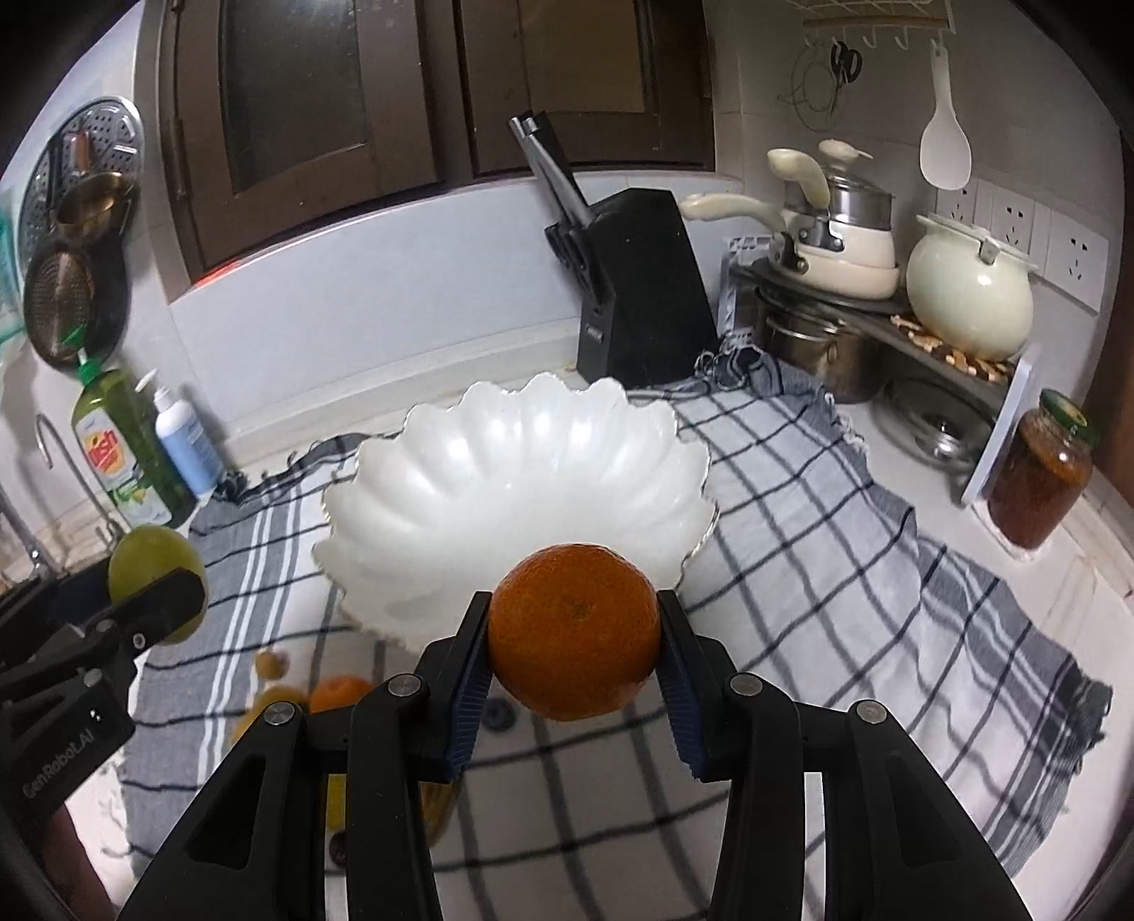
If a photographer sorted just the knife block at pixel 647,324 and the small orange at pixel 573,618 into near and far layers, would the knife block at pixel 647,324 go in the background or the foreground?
the background
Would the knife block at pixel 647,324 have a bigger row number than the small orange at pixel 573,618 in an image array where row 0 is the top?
no
